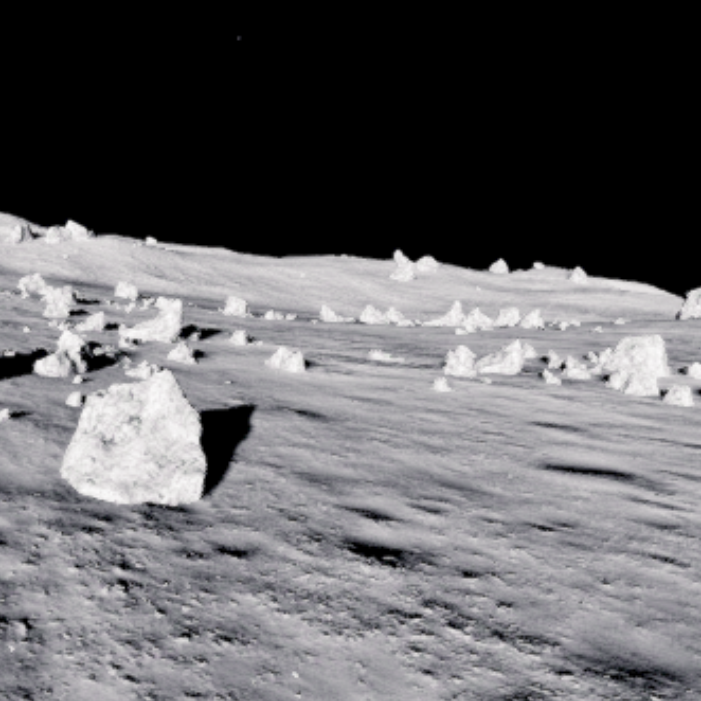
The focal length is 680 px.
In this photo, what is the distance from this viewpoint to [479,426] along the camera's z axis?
13692 millimetres

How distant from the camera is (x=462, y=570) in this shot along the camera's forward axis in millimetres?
6889

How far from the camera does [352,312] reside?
74.0 metres

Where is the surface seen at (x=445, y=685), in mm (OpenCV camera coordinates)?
(538, 2090, 4973)

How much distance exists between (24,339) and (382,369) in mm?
9874

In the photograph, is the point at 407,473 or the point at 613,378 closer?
the point at 407,473

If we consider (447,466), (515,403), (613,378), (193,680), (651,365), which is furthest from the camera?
(651,365)

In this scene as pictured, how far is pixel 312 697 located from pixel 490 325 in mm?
33290

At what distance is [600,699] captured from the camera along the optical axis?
519 cm

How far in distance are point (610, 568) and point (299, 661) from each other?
12.8 ft

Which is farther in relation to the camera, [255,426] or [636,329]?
[636,329]

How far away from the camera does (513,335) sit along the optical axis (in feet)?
102

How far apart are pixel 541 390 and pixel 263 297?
58472mm

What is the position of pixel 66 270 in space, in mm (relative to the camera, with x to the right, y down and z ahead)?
(-30683, -8509, 68711)

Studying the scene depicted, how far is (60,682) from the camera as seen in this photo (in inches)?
161

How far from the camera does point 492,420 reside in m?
14.4

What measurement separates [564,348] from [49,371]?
1948 centimetres

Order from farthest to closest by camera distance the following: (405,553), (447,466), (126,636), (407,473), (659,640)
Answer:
1. (447,466)
2. (407,473)
3. (405,553)
4. (659,640)
5. (126,636)

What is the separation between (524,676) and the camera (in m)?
5.28

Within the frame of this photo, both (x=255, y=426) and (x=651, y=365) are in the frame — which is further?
(x=651, y=365)

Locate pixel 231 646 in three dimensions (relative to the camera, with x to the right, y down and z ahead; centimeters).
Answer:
(-84, 194, 486)

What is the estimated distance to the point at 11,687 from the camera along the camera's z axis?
12.9 feet

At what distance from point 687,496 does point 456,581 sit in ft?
18.0
